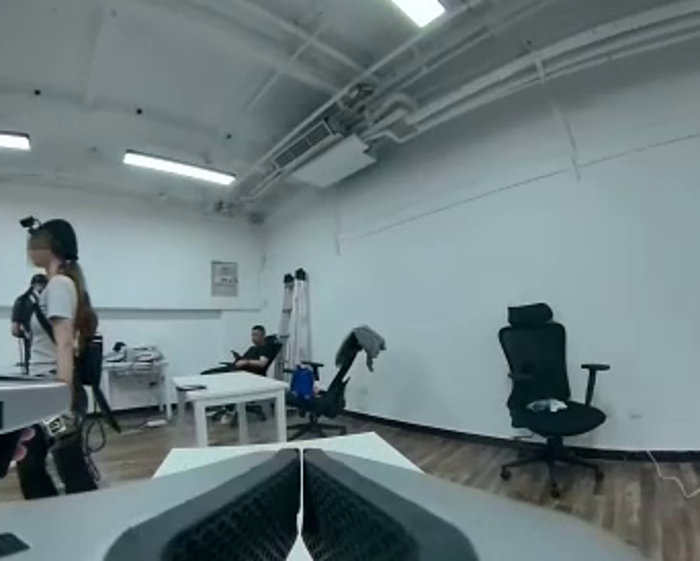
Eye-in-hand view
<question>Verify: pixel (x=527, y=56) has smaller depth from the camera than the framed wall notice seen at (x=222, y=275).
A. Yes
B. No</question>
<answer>A. Yes</answer>
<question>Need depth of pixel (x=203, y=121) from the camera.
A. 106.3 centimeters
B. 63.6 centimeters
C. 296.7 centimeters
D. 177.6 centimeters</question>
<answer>C. 296.7 centimeters</answer>
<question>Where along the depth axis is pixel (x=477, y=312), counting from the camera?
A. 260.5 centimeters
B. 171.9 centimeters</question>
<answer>A. 260.5 centimeters</answer>
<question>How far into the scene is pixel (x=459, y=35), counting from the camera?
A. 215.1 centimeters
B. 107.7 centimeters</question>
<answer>A. 215.1 centimeters</answer>
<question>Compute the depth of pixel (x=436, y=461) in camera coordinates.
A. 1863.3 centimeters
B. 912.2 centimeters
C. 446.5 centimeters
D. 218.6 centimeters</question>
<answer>D. 218.6 centimeters</answer>
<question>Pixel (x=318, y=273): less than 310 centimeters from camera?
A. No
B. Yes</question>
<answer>A. No</answer>
